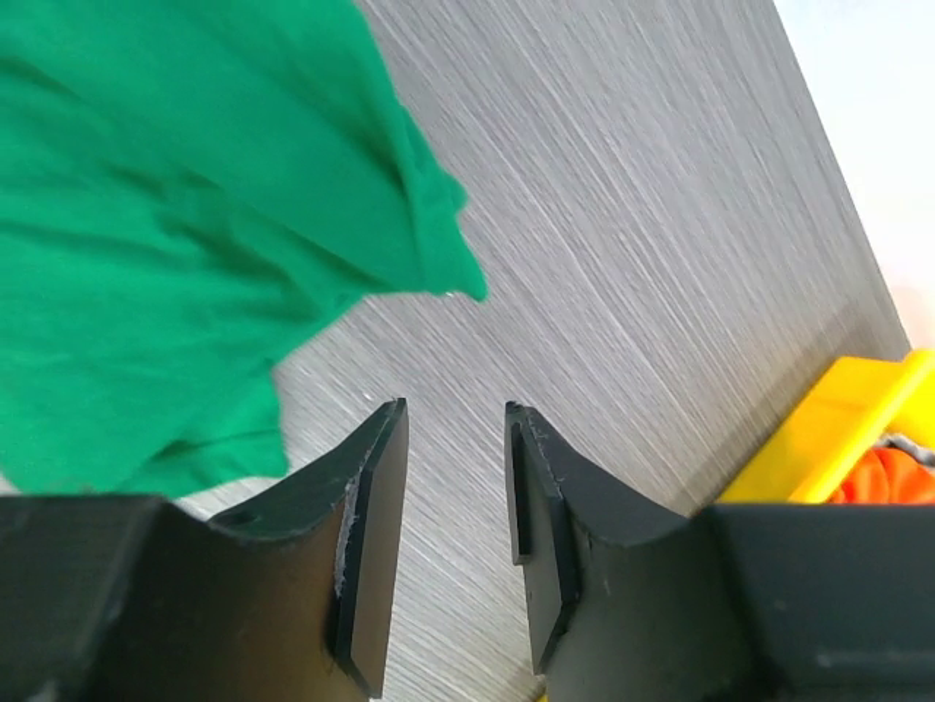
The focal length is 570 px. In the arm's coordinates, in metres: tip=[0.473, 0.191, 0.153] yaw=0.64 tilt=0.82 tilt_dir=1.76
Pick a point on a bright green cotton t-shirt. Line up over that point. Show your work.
Bright green cotton t-shirt: pixel (173, 262)
Spot straight below the gripper: (342, 348)
Gap right in the picture ≈ -0.067 m
Gap up in the picture ≈ 0.040 m
Picture right, in the arm's axes = (cos(yaw), sin(yaw)) = (cos(0.64), sin(0.64)) = (0.802, 0.597)
Picture up, in the arm's axes = (-sin(yaw), cos(yaw)) = (-0.597, 0.802)
Move = gap right × picture right + gap up × picture up = -0.067 × (0.802, 0.597) + 0.040 × (-0.597, 0.802) = (-0.078, -0.008) m
New position = tip + move = (0.473, 0.191) + (-0.078, -0.008) = (0.395, 0.183) m
Length of the move = √((-0.078)² + (-0.008)²) = 0.078 m
Lined up already (within 0.02 m)? 0.078 ≥ 0.02, so no
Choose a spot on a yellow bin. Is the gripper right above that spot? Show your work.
Yellow bin: pixel (865, 398)
Spot straight below the gripper: (342, 348)
Gap right in the picture ≈ 0.329 m
Gap up in the picture ≈ -0.045 m
Picture right, in the arm's axes = (cos(yaw), sin(yaw)) = (cos(0.64), sin(0.64)) = (0.802, 0.597)
Picture up, in the arm's axes = (-sin(yaw), cos(yaw)) = (-0.597, 0.802)
Move = gap right × picture right + gap up × picture up = 0.329 × (0.802, 0.597) + (-0.045) × (-0.597, 0.802) = (0.291, 0.160) m
New position = tip + move = (0.473, 0.191) + (0.291, 0.160) = (0.764, 0.351) m
Length of the move = √(0.291² + 0.160²) = 0.332 m
Lined up (within 0.02 m)? 0.332 ≥ 0.02, so no
